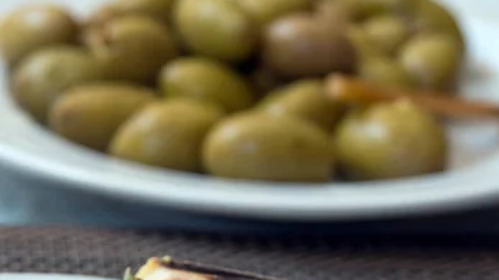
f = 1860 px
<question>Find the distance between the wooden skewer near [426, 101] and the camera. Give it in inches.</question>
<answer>It's about 16.9 inches away.</answer>
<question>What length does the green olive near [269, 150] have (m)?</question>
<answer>I make the green olive near [269, 150] about 0.027 metres.</answer>
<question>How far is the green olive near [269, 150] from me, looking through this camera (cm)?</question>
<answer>The green olive near [269, 150] sits about 39.2 centimetres away.</answer>
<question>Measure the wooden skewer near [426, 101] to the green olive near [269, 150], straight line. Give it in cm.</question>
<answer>5.5 centimetres or so.</answer>
